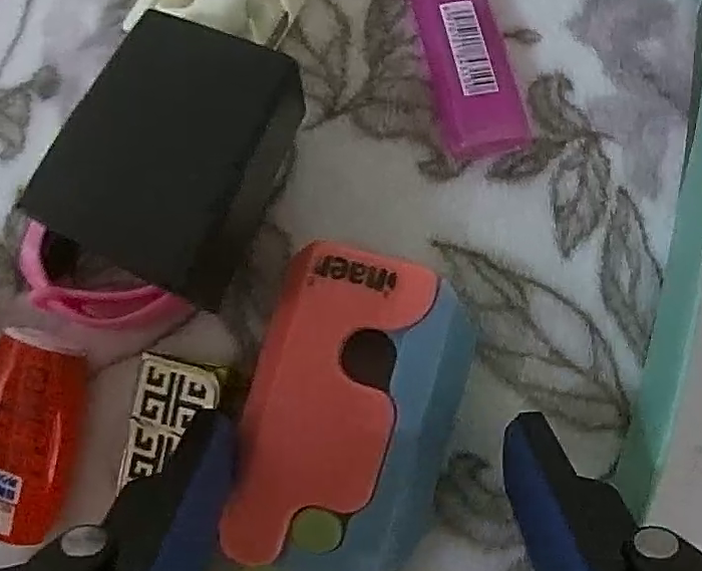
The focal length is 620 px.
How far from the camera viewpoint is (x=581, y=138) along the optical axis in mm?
142

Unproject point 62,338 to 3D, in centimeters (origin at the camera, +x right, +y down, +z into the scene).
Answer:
(-7.5, 1.4, 14.9)

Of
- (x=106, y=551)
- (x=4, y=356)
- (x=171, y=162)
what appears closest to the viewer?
(x=106, y=551)

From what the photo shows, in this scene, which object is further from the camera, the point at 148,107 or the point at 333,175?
the point at 333,175

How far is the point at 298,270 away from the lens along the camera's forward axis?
12.9 centimetres

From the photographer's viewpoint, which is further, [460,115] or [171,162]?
[460,115]

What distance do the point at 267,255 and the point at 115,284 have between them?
0.130 feet

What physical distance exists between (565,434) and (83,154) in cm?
11.9

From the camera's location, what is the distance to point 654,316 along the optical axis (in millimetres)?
135

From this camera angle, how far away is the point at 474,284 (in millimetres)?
141

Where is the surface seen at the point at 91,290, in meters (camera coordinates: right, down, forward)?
(-0.066, 0.002, 0.148)

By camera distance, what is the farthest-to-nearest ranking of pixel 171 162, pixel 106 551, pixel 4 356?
pixel 4 356, pixel 171 162, pixel 106 551

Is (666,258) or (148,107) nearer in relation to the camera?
(148,107)

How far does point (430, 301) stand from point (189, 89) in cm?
6.3

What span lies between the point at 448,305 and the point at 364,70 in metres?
0.067

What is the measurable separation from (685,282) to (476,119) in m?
0.059

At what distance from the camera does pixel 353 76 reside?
5.95 inches

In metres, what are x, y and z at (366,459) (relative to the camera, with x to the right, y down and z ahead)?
(0.003, 0.034, 0.119)

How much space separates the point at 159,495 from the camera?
88 mm

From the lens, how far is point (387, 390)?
12.1cm

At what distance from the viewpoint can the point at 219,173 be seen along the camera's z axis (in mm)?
109

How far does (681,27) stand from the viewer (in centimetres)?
14.3

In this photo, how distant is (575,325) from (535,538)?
0.057 m
